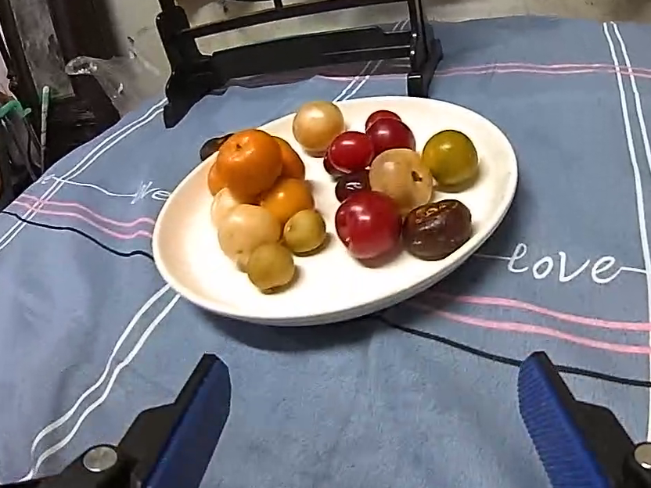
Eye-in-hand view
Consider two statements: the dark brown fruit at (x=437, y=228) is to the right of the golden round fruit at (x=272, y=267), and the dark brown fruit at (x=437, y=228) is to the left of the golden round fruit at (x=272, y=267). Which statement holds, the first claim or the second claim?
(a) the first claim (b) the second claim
a
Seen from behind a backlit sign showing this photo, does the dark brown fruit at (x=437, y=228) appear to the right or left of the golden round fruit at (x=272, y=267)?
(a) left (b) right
a
